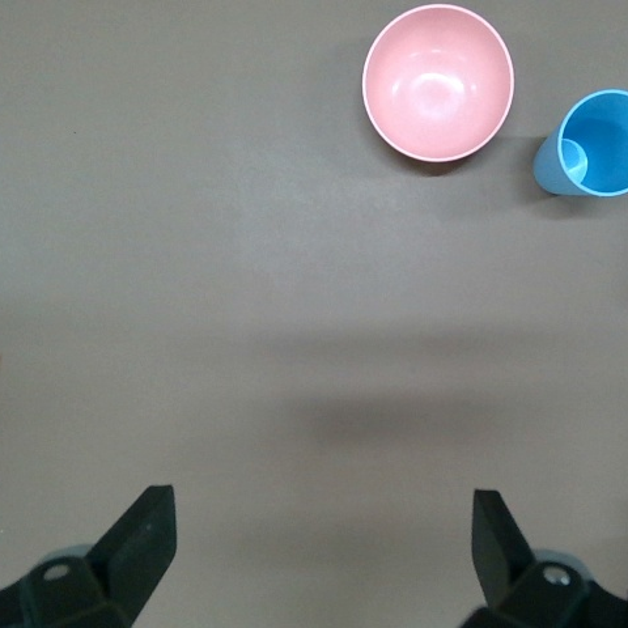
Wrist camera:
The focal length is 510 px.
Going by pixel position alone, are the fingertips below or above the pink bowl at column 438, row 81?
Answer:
Below
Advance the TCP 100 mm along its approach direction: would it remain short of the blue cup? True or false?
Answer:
True
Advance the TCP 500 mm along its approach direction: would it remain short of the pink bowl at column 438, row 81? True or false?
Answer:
False
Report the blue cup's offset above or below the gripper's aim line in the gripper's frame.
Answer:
179 mm up
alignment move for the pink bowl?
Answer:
88 mm to the right, 246 mm up
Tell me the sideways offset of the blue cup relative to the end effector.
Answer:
241 mm to the right
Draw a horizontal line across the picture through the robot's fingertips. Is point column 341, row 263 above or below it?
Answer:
Above
